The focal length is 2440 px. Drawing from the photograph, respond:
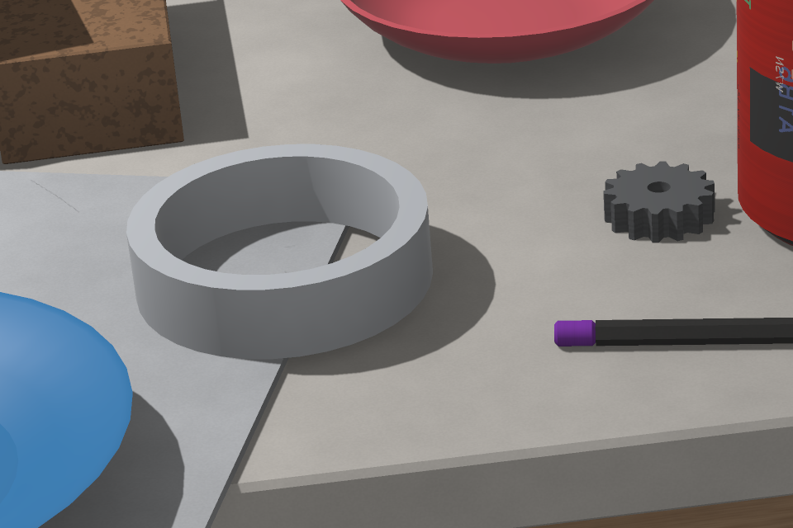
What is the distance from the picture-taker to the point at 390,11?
92.7 centimetres

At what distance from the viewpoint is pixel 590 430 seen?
68.5 centimetres

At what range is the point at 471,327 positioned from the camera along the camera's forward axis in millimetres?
738

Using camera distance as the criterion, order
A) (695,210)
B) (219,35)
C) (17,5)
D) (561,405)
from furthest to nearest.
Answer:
(219,35) → (17,5) → (695,210) → (561,405)

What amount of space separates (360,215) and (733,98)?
15.5 centimetres

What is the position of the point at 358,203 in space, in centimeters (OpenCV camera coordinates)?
(-1.2, -2.0, 78.5)

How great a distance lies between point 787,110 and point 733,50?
0.160 m

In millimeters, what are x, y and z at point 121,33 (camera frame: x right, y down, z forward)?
(-96, -81, 850)

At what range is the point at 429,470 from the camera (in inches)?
26.66

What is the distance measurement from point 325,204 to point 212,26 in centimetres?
17.7

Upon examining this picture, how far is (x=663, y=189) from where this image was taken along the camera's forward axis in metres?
0.788

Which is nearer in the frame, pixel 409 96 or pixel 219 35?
pixel 409 96

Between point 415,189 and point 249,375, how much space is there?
0.282 ft

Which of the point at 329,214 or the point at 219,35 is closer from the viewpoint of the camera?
the point at 329,214

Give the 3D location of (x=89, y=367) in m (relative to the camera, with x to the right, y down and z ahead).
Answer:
(-0.087, 0.030, 0.693)

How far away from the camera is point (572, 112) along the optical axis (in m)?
0.859

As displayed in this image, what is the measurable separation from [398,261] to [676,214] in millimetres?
97

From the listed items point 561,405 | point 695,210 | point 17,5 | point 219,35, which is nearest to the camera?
point 561,405

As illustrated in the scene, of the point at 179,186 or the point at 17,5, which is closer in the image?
the point at 179,186

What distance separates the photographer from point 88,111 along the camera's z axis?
85.0 centimetres

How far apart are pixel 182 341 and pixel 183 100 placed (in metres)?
0.178

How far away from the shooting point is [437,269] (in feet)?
2.526

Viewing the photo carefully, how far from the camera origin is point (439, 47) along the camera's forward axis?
87.0cm
